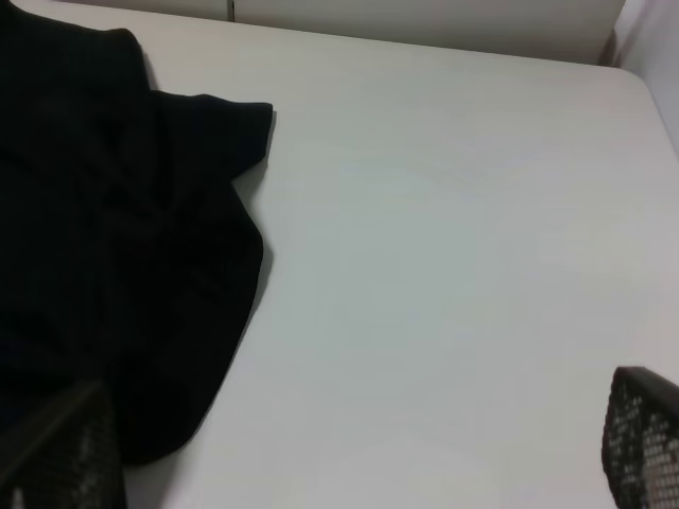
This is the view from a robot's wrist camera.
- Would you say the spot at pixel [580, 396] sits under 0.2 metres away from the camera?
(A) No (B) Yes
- A
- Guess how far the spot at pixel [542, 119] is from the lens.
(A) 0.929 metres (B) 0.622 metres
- B
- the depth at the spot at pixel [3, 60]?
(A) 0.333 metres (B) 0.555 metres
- B
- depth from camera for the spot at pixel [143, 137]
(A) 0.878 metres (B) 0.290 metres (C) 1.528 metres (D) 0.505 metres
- D
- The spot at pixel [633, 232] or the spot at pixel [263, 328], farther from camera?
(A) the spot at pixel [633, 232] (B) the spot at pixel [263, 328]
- A
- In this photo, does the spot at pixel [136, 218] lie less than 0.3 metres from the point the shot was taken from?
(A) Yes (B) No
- B
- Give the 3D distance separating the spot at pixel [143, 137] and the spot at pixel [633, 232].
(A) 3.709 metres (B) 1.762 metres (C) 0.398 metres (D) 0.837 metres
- C
